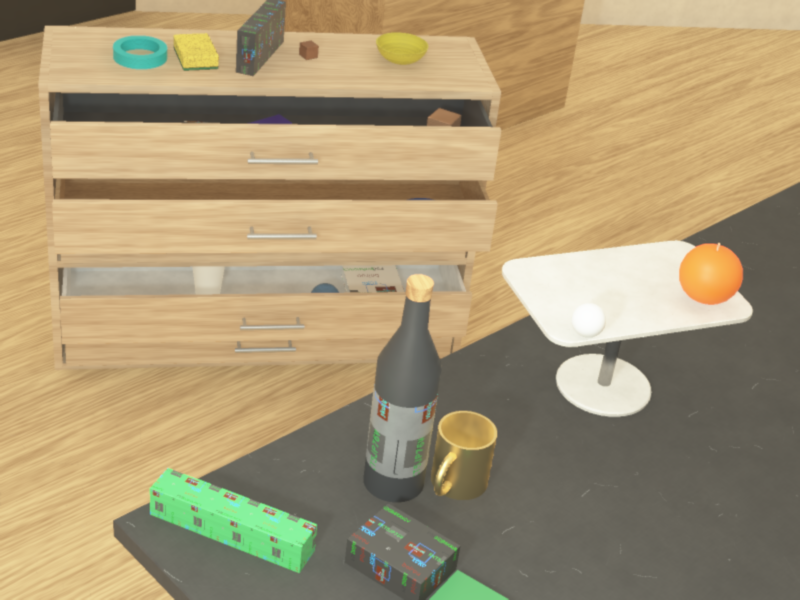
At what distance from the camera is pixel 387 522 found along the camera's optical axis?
155.0cm

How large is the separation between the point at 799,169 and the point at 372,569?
2889mm

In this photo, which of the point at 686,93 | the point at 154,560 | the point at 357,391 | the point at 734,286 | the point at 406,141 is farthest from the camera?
the point at 686,93

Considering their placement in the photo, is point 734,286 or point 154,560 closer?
point 154,560

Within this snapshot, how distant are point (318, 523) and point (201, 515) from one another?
0.468 ft

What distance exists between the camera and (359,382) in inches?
117.30

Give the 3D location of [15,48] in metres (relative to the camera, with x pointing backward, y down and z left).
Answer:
(-4.164, -0.782, 1.195)

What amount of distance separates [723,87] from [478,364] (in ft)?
9.422

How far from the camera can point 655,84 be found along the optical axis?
174.38 inches

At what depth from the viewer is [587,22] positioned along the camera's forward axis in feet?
15.708

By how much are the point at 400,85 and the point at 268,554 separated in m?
1.356

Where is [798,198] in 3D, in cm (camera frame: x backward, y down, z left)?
(-237.5, -18.0, -70.6)

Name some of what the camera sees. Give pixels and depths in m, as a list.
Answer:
- bottle (404, 402): 1.546 m

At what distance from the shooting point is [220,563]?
5.004ft

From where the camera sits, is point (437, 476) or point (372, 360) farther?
point (372, 360)

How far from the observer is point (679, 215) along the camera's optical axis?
3735mm

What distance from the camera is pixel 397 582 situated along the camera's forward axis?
1.502m

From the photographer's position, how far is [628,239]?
3.601 m
